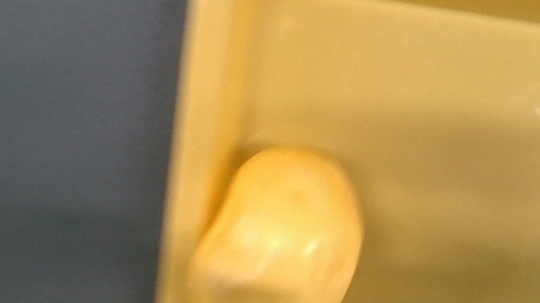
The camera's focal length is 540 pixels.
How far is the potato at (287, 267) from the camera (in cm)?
23.2
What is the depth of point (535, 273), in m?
0.258
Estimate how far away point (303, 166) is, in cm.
24.0
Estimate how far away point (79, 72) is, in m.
0.243
